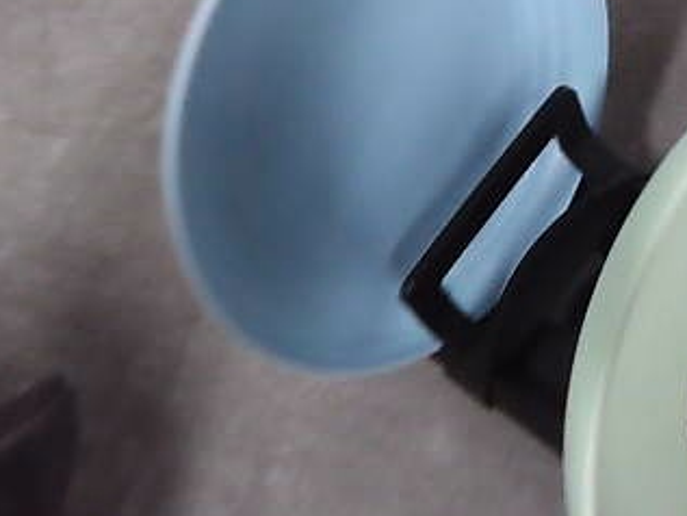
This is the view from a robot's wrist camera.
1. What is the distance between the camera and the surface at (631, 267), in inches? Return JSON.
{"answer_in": 8.9}
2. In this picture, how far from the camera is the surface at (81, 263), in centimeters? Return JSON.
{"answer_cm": 52.7}
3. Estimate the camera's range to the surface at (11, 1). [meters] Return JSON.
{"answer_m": 0.643}
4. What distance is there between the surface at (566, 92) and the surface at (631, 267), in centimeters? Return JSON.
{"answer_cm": 16.1}
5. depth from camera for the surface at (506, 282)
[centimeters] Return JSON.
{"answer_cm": 41.1}
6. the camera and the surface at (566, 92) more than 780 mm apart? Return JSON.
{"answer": false}
